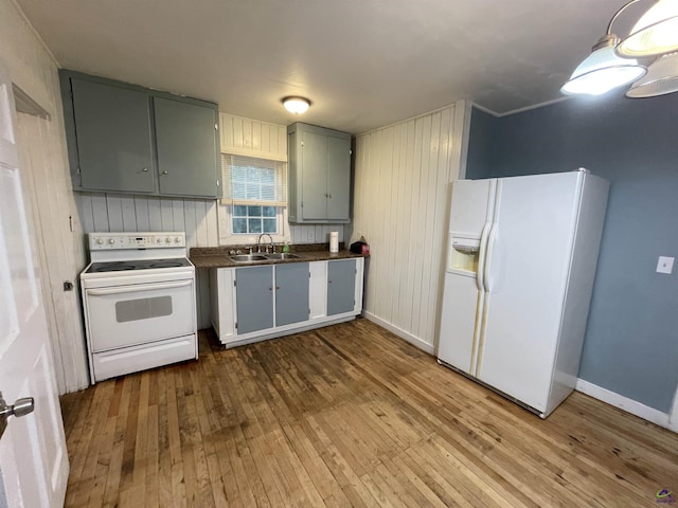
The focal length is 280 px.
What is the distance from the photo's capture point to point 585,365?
2.37 meters

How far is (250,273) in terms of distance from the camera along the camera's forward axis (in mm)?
2896

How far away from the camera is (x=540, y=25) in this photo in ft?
5.00

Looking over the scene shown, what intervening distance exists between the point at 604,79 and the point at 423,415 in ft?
7.00

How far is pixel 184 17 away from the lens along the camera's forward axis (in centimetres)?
154

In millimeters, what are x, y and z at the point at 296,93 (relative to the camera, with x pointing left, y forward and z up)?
(380, 2506, 1422)

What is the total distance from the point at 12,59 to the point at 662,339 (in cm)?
427

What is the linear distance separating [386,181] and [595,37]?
2.01 metres

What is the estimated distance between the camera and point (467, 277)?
2.42m

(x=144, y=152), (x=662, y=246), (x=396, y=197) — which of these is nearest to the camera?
(x=662, y=246)

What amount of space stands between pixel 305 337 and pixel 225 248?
1.39 metres

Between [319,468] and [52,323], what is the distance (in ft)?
6.88

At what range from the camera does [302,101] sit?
2586 mm

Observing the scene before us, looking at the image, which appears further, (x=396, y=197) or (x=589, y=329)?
(x=396, y=197)

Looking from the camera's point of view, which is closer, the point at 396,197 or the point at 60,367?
the point at 60,367

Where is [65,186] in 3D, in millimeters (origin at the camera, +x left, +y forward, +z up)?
(2037, 2104, 500)

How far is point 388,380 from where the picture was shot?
246cm

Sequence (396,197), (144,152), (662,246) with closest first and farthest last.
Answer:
(662,246), (144,152), (396,197)

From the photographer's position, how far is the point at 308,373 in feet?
8.30

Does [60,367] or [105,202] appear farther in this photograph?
[105,202]

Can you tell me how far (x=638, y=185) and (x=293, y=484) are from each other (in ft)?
10.00

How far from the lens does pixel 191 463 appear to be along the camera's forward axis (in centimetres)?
161

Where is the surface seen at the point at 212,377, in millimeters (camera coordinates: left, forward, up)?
(1083, 2420, -1056)
